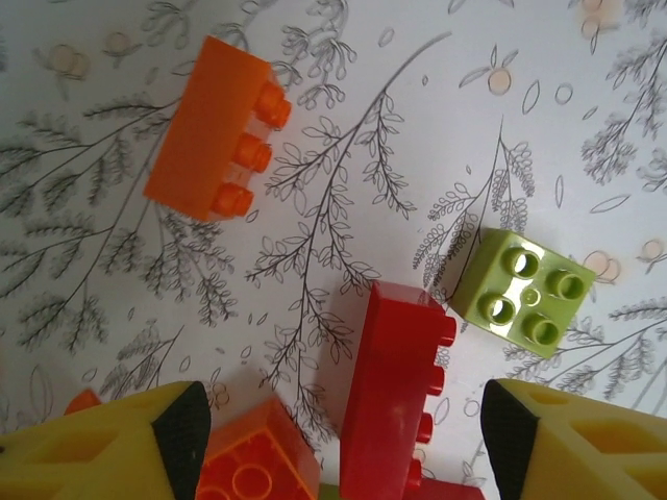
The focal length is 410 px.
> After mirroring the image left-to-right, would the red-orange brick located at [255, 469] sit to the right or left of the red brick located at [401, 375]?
right
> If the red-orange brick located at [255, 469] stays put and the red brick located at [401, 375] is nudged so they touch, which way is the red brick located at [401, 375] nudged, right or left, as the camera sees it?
left
